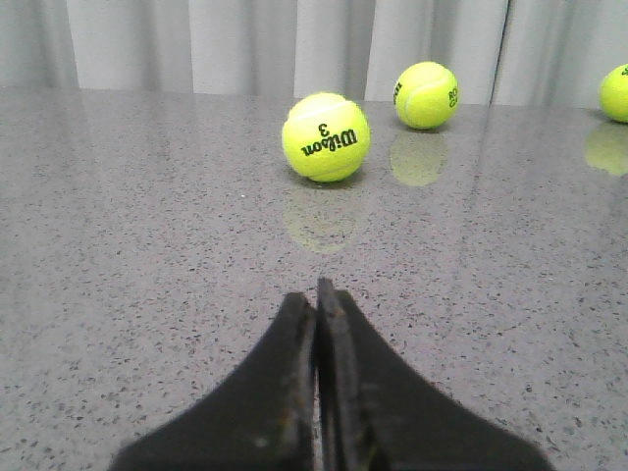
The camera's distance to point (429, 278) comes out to 26.2cm.
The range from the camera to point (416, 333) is 22.2cm.
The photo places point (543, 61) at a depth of 60.4cm.
